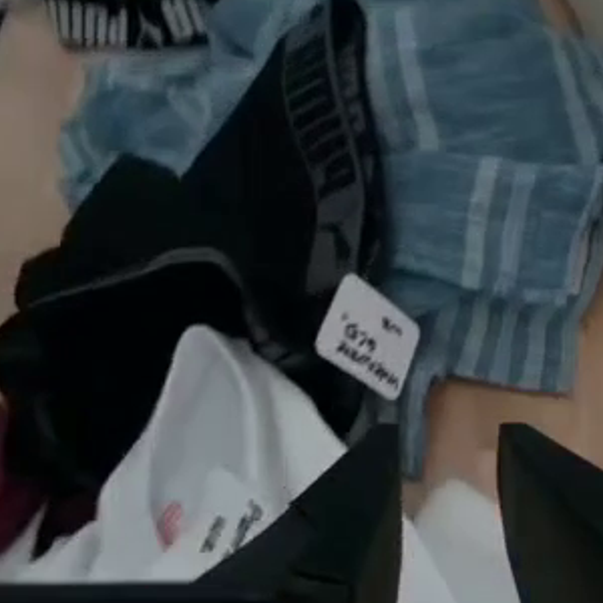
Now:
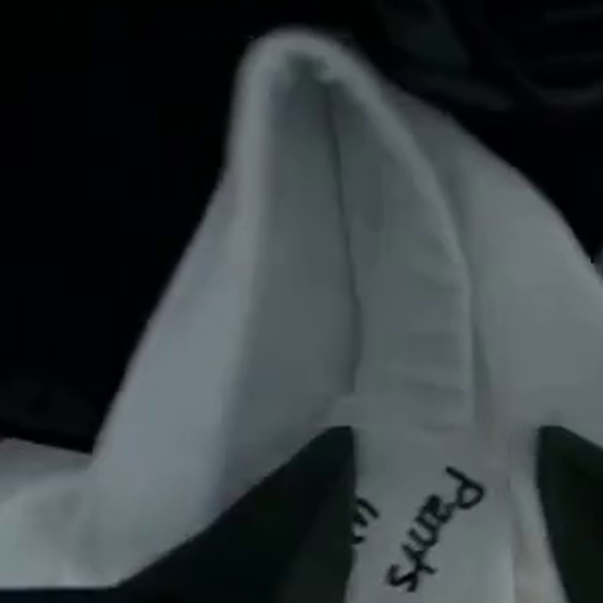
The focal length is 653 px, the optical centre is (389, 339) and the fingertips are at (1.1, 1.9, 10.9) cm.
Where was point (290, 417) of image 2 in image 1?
[192, 480]
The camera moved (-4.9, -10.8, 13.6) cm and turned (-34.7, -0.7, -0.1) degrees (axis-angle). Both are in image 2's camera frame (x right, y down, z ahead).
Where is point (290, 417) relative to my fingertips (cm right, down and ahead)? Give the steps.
In image 1: (192, 480)
Lens distortion: small
Corrected for the turn = (192, 480) rotated by (34.7, 0.7, 0.1) degrees = (190, 68)
Parallax in y = 68 - 417 = -349 px
Pixels from centre = 68 - 339 = -271 px
Depth = (focal length × move down - pixels from centre × move ahead) / parallax = (653 × (-10.8) - (-271) × 13.6) / (-349) = (-7052.4 - (-3685.6)) / (-349) = -3366.8 / (-349) = 9.6 cm
Right of the camera = (x - centre x) × depth / focal length = (290 - 389) × 9.6 / 653 = -1.5 cm
Down from the camera = (y - centre y) × depth / focal length = (417 - 339) × 9.6 / 653 = 1.1 cm
Offset = (right, down, depth) - fingertips = (-1.5, 1.1, 9.6) - (1.1, 1.9, 10.9) = (-2.6, -0.8, -1.3) cm
Between the fingers? maybe
